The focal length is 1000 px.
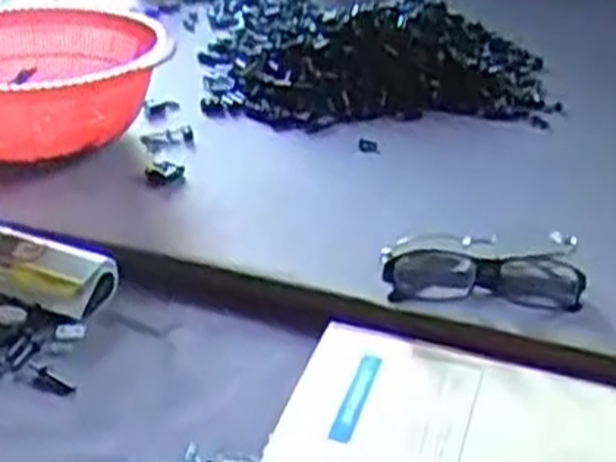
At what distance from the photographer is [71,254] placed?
700 mm

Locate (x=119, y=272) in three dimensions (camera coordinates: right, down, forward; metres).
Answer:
(-0.132, 0.029, 0.702)

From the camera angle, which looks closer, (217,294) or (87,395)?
(87,395)

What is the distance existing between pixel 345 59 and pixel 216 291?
37.2 cm

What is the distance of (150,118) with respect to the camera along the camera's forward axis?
0.967 meters

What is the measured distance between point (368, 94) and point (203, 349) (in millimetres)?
439

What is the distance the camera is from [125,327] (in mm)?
680

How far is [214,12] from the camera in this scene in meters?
1.301

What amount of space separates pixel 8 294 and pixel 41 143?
6.89 inches

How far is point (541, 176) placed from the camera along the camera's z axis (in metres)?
1.011

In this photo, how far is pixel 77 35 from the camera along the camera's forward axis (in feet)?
3.286

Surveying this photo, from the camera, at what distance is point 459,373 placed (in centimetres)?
61.0

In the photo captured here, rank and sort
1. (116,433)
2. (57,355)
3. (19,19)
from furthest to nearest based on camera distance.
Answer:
(19,19)
(57,355)
(116,433)

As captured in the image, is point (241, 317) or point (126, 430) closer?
point (126, 430)

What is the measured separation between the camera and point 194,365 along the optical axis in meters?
0.639

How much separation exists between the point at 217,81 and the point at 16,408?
52.8cm

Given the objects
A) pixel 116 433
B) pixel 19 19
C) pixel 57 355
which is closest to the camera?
pixel 116 433

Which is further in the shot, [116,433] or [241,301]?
[241,301]

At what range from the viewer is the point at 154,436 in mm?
570

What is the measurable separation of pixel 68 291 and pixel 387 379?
0.773ft

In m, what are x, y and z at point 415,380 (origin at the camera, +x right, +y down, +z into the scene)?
(0.065, 0.091, 0.611)

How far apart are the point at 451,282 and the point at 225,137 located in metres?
0.321

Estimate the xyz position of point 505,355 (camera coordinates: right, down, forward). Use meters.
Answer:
(0.125, 0.079, 0.638)
